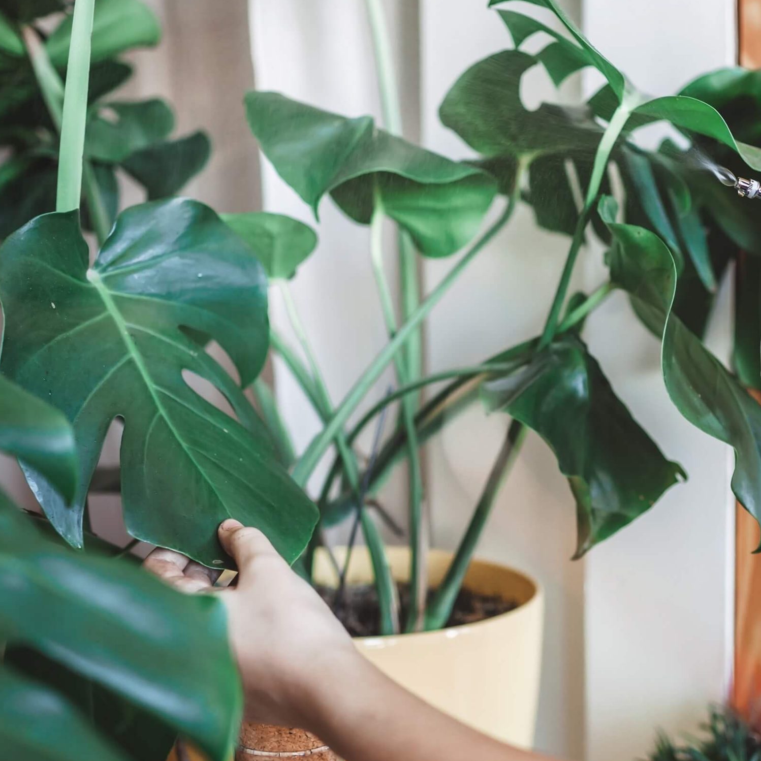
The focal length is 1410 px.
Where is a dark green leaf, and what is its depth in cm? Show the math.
Position in the image: (145, 366)
Endpoints: (71, 215), (287, 558)
Size in the image = sqrt((287 - 71)^2 + (558 - 215)^2) = 405 px
Physical size ≈ 21.7 cm
Depth = focal length * physical size / size in the image = 1410 * 21.7 / 405 = 75.5 cm
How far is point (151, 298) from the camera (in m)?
0.79
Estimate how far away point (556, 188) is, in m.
1.03
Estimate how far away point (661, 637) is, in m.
1.10
